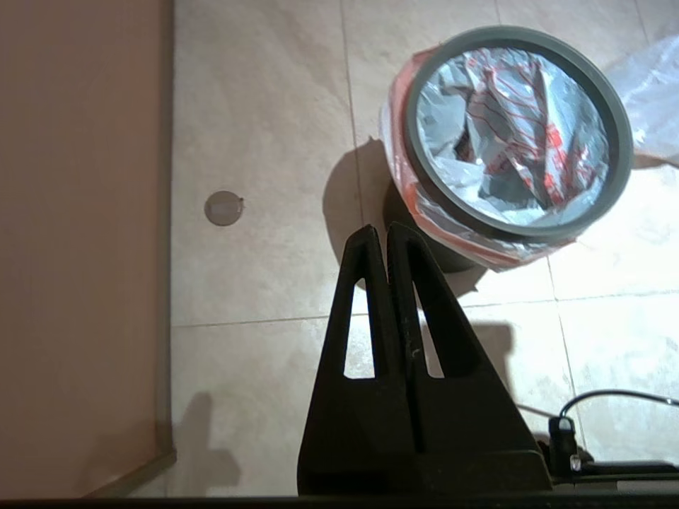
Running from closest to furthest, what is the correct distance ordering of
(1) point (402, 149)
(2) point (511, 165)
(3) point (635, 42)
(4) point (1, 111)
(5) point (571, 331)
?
(4) point (1, 111)
(1) point (402, 149)
(2) point (511, 165)
(5) point (571, 331)
(3) point (635, 42)

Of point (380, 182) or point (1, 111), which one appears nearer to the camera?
point (1, 111)

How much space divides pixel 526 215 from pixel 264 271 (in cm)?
38.8

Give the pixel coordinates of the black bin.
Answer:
(453, 260)

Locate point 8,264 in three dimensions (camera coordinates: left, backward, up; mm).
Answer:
(226, -312, -6)

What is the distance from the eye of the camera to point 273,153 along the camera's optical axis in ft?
2.54

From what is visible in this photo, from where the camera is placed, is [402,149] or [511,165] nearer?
[402,149]

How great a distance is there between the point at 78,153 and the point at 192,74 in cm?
44.8

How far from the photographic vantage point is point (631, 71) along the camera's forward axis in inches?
30.81

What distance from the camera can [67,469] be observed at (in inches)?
14.88

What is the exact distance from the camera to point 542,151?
1.872 ft

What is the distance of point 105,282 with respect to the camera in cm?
45.9

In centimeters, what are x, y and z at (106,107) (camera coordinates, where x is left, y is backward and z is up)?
(24.8, -48.7, 15.6)

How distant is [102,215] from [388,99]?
32.6cm

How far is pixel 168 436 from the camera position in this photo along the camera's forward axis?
0.63m

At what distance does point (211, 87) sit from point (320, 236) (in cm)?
32.9

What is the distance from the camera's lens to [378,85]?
82.3 centimetres

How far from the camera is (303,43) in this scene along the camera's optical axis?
836mm
